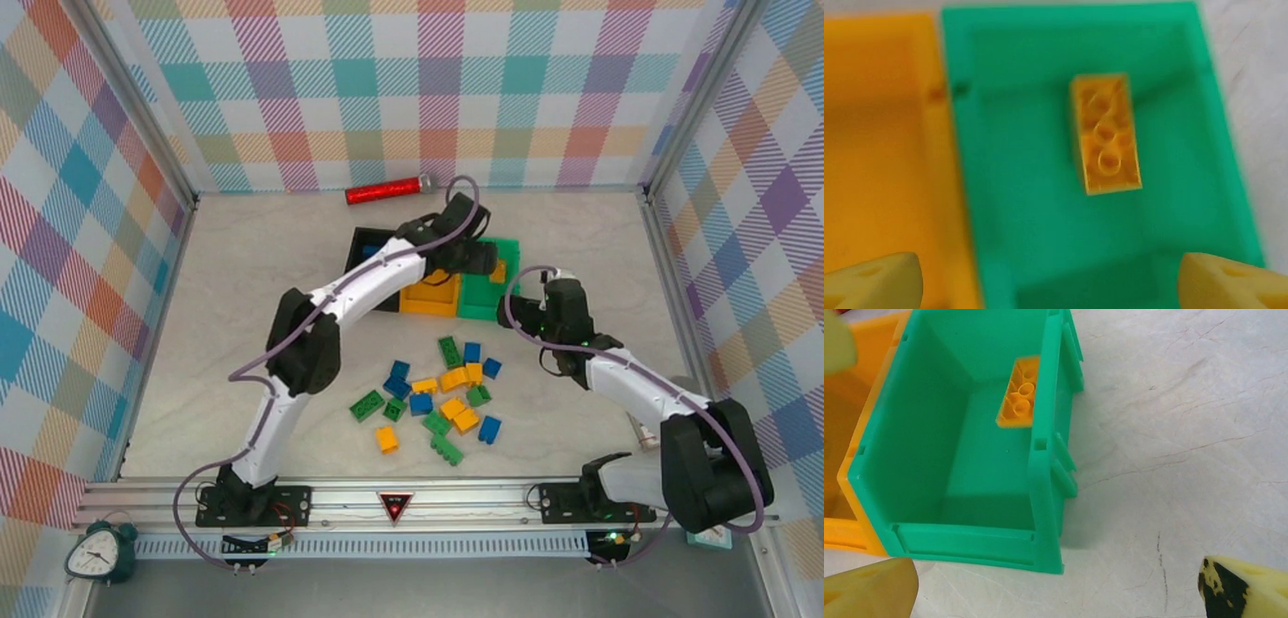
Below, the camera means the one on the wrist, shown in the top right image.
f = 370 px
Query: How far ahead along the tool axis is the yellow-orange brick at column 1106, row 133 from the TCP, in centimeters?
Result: 11.7
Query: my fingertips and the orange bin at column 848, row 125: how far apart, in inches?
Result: 6.0
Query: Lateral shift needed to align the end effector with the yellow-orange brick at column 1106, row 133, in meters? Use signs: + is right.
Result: 0.033
